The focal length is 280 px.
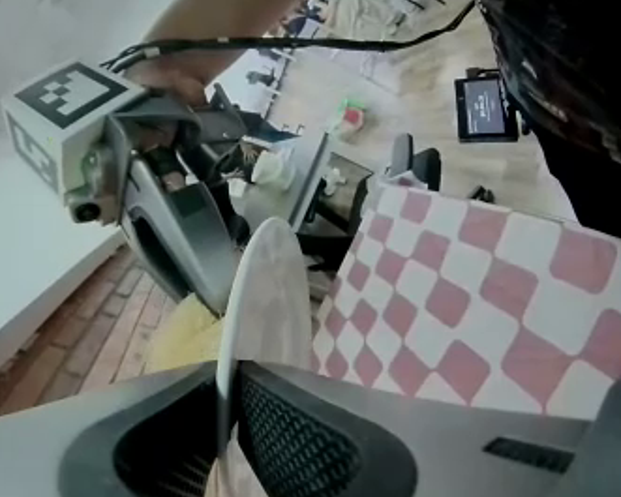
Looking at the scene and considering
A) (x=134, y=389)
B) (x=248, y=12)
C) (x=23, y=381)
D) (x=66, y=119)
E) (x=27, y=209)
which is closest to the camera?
(x=134, y=389)

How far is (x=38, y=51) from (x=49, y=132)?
3015 millimetres

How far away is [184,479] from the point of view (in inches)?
2.99

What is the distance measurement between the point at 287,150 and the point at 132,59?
1652 mm

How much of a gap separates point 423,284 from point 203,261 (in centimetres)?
49.0

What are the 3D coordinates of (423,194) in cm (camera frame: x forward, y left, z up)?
(62.0, -24.6, 11.3)

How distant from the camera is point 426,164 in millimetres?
1045

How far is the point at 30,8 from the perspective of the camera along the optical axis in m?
1.048

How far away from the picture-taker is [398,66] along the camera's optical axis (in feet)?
7.527

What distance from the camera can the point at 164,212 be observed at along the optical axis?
141mm

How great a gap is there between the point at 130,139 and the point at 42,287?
53.9cm

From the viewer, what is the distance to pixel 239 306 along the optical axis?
0.345ft

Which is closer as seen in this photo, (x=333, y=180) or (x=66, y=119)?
(x=66, y=119)

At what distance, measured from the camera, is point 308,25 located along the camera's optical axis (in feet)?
7.883

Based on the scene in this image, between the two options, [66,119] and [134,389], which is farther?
[66,119]

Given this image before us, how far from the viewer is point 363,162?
4.793 ft

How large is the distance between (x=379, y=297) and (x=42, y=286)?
72.8cm

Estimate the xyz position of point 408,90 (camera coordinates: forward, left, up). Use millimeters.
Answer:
(2118, -830, 1215)

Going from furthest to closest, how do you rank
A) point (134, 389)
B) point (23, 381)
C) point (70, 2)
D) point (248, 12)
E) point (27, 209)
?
1. point (70, 2)
2. point (27, 209)
3. point (23, 381)
4. point (248, 12)
5. point (134, 389)

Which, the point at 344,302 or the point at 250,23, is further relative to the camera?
the point at 344,302

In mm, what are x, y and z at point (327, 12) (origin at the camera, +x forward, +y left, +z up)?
(2411, -316, 2369)

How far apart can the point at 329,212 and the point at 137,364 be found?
111.6 centimetres

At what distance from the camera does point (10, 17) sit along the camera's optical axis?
2.972ft
